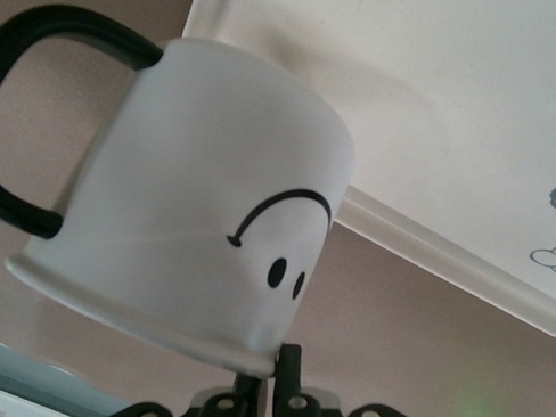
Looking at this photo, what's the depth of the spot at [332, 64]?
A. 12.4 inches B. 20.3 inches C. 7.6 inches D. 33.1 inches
C
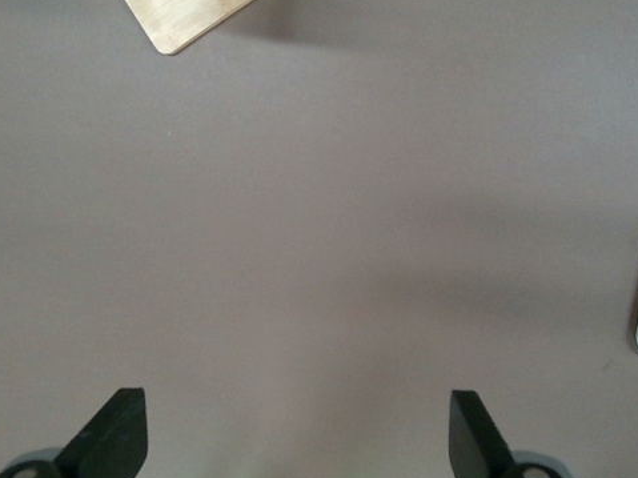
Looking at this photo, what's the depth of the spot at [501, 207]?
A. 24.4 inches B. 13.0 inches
A
